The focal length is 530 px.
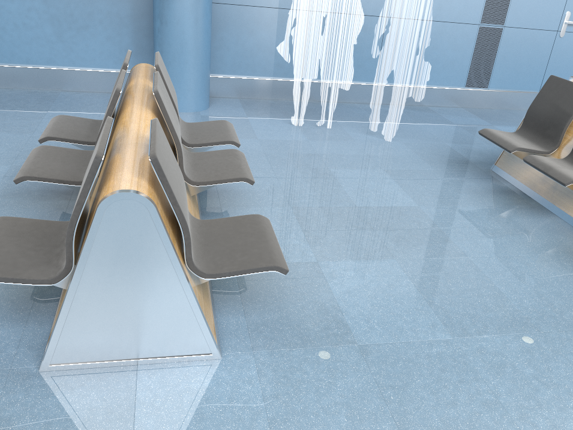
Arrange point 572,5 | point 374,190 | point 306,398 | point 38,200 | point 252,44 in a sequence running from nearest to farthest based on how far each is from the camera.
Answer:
point 306,398 < point 38,200 < point 374,190 < point 252,44 < point 572,5

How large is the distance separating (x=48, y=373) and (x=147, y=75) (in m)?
2.08

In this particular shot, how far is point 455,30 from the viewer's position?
6.55 metres

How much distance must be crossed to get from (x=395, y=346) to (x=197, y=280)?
967mm

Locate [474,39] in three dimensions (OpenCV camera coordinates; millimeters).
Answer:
(2353, -2199, 6657)

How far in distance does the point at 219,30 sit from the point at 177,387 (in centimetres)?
476

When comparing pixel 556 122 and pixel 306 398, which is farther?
pixel 556 122

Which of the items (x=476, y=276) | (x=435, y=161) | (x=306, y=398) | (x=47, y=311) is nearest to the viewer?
(x=306, y=398)

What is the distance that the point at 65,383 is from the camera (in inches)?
82.6

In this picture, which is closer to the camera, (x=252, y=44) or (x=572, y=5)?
(x=252, y=44)

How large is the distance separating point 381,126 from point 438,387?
398 centimetres

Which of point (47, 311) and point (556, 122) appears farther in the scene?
point (556, 122)

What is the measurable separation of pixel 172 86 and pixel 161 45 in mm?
1827

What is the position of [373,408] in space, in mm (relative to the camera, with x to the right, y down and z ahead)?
(348, 774, 2126)

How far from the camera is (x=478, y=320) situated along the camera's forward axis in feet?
8.95

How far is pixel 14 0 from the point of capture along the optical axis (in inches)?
215

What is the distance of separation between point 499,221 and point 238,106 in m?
3.26

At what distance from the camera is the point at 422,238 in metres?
3.51

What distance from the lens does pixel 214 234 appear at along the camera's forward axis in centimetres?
250

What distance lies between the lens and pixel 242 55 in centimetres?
617

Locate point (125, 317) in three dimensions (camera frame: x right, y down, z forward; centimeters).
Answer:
(-64, 41, 212)

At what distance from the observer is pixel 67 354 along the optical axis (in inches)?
84.1

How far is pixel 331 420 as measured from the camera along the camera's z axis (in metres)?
2.05
